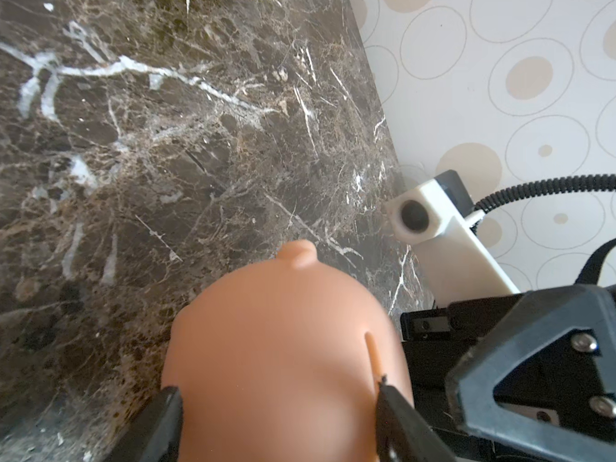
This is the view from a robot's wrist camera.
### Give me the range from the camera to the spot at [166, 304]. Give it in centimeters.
Its depth is about 15.7 cm.

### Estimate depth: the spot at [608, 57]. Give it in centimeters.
Its depth is about 48.3 cm.

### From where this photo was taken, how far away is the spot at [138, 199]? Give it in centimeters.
It's roughly 15.4 cm from the lens.

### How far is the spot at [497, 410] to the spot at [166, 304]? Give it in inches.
approx 5.8 in

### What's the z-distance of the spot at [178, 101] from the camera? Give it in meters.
I'd say 0.188 m.

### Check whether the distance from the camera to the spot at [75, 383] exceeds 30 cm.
No.

